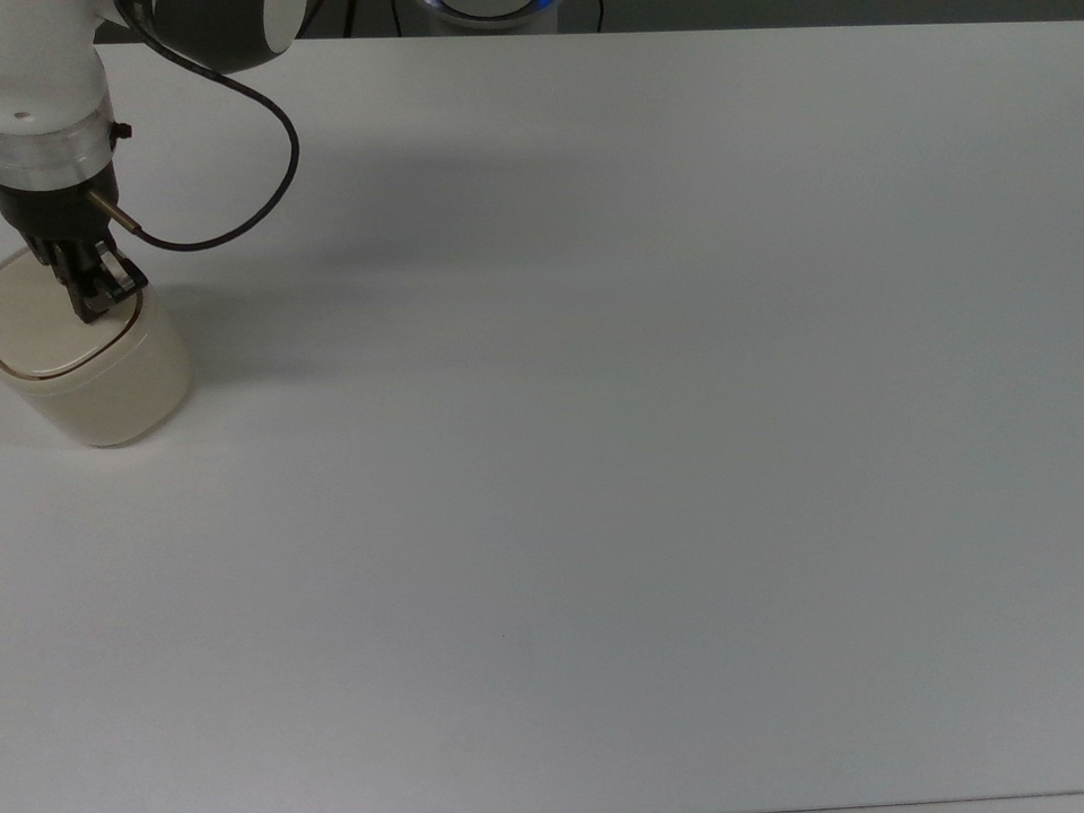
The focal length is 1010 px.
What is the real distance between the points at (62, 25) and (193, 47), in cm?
7.4
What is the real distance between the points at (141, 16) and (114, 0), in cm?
1.6
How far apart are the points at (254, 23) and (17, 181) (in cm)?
17.5
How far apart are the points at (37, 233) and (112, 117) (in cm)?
9.6
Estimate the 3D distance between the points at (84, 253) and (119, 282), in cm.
2.9
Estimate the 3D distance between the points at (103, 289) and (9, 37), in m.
0.217
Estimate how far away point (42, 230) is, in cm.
65.0
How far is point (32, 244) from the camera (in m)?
0.735
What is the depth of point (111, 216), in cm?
67.7
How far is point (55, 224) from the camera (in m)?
0.647
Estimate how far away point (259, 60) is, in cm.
60.5
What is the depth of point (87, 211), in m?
0.653
